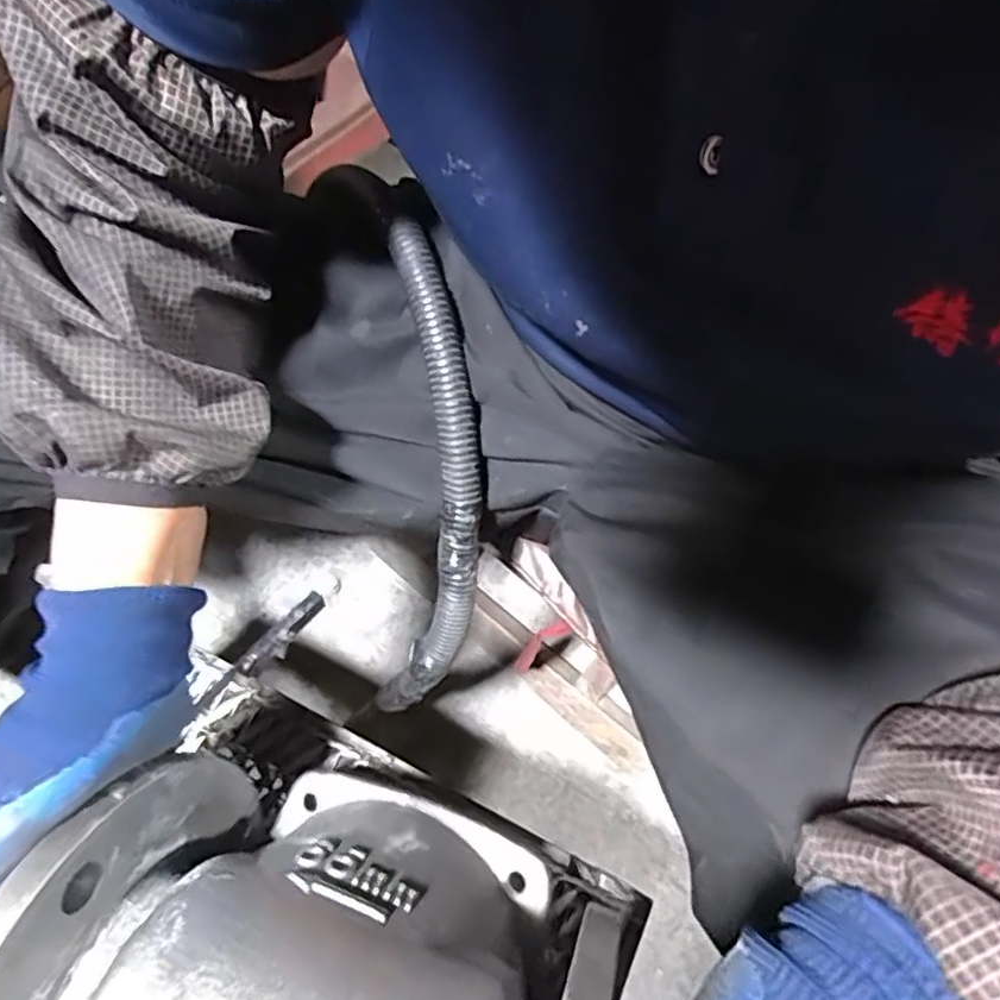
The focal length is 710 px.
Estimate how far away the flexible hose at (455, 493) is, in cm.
40.8
